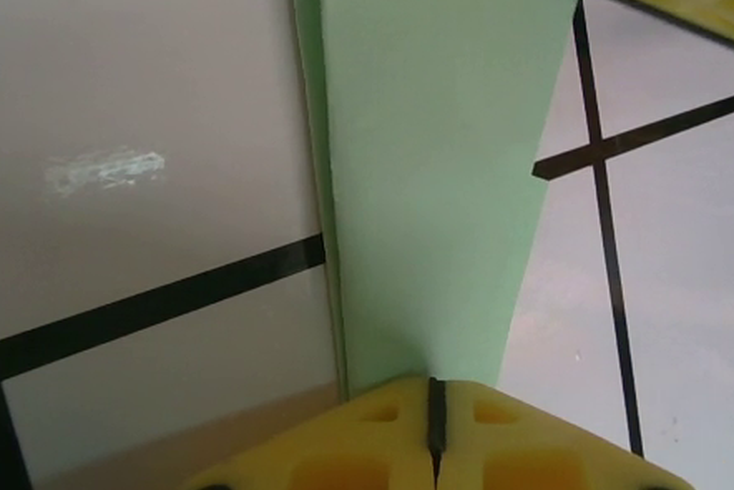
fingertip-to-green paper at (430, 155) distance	1.5 inches
